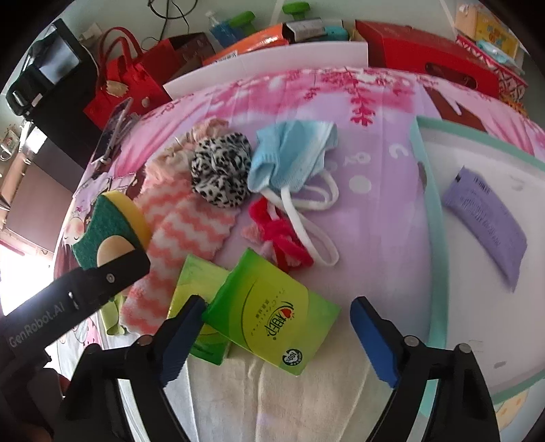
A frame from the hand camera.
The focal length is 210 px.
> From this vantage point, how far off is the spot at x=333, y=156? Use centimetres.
17.1 cm.
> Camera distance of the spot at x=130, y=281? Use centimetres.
10.3 cm.
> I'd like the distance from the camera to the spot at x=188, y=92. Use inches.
13.1 in.
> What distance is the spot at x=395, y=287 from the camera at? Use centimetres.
12.0 cm.
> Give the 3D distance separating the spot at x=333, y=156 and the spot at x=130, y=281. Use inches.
7.2 in.
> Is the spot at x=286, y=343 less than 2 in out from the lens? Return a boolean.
False
